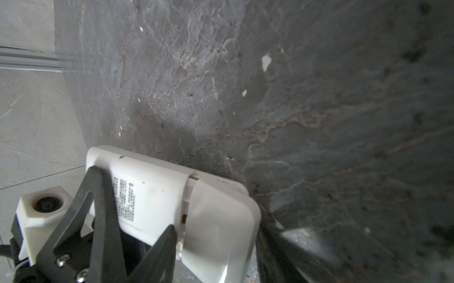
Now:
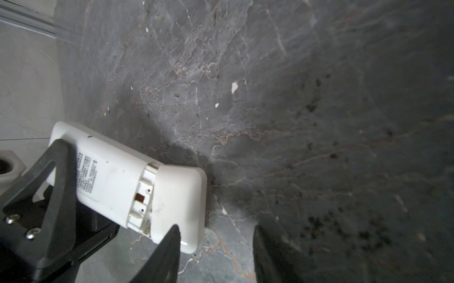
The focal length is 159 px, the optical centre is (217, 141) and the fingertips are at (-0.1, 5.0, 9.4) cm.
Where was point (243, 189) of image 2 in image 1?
[303, 195]
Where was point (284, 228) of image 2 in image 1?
[384, 244]
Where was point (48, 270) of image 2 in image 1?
out of view
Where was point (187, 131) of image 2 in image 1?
[211, 135]
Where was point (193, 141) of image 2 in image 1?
[221, 144]
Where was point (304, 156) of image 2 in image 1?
[409, 136]
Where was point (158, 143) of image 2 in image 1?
[179, 155]
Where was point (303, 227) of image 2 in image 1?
[421, 242]
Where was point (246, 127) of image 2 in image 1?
[293, 112]
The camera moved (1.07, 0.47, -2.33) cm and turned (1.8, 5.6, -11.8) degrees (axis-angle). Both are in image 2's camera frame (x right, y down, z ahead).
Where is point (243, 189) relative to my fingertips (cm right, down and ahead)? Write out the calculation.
Same point in image 1: (303, 195)
Lens distortion: small
Corrected for the turn = (303, 195) rotated by (-1.8, -5.6, 11.8) degrees = (272, 213)
Shift in x = 272 - 243 = 29 px
Pixels from centre = 272 - 217 = 55 px
Depth = (focal length * move right - pixels from centre * move ahead) / shift = (159 * 1.07 - 55 * (-2.33)) / 29 = (170.13 - (-128.15)) / 29 = 298.28 / 29 = 10.3 cm
Right of the camera: about 1.7 cm
Down from the camera: about 2.9 cm
From the fingertips = (right, down, depth) - fingertips = (1.7, 2.9, 10.3) - (-0.1, 5.0, 9.4) = (1.8, -2.1, 0.9) cm
Between the fingers? no
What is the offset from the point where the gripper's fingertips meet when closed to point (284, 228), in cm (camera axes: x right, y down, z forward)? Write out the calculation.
Same point in image 1: (384, 244)
Lens distortion: small
Corrected for the turn = (384, 244) rotated by (-1.8, -5.6, 11.8) degrees = (335, 271)
Shift in x = 335 - 284 = 51 px
Pixels from centre = 335 - 217 = 118 px
Depth = (focal length * move right - pixels from centre * move ahead) / shift = (159 * 1.07 - 118 * (-2.33)) / 51 = (170.13 - (-274.94)) / 51 = 445.07 / 51 = 8.7 cm
Right of the camera: about 3.7 cm
Down from the camera: about 4.5 cm
From the fingertips = (right, down, depth) - fingertips = (3.7, 4.5, 8.7) - (-0.1, 5.0, 9.4) = (3.8, -0.5, -0.7) cm
Between the fingers? maybe
